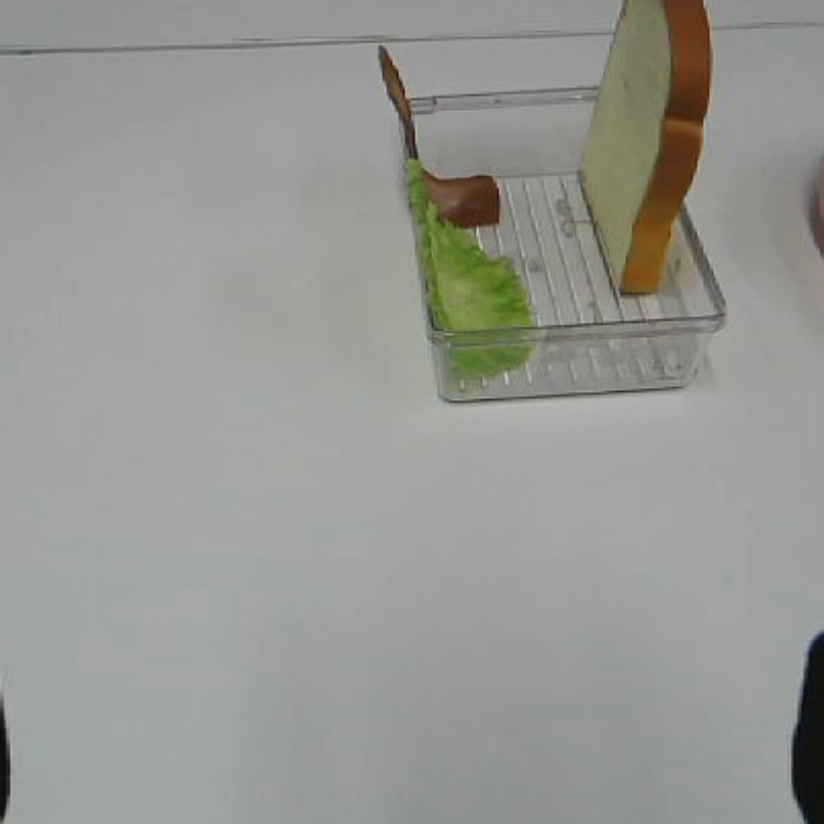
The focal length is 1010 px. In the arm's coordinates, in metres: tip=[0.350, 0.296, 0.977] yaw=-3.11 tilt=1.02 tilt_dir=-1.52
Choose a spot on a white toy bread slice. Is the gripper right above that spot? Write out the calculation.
White toy bread slice: pixel (647, 121)
Going straight down, the gripper lands: below the image
Error right in the image ≈ 0.113 m
Error up in the image ≈ 0.359 m
Image right, in the arm's axes = (cos(yaw), sin(yaw)) = (cos(-3.11), sin(-3.11)) = (-1.000, -0.032)
Image up, in the arm's axes = (-sin(yaw), cos(yaw)) = (0.032, -1.000)
Move = error right × image right + error up × image up = 0.113 × (-1.000, -0.032) + 0.359 × (0.032, -1.000) = (-0.102, -0.363) m
Target = tip + move = (0.350, 0.296) + (-0.102, -0.363) = (0.248, -0.067) m
Distance to move = √((-0.102)² + (-0.363)²) = 0.377 m
Lined up (within 0.02 m)? 0.377 ≥ 0.02, so no
